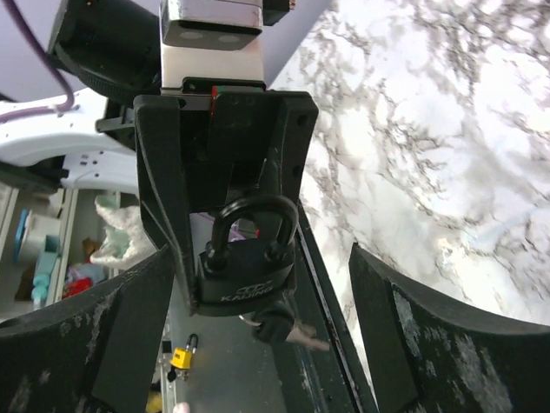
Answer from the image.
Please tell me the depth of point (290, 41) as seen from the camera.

It's about 702mm away.

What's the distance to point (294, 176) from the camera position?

Around 218mm.

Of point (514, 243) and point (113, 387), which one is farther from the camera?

The farther one is point (514, 243).

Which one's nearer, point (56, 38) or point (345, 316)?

Point (56, 38) sits closer.

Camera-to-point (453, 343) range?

61mm.

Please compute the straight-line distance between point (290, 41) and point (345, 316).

Straight line: 550mm.

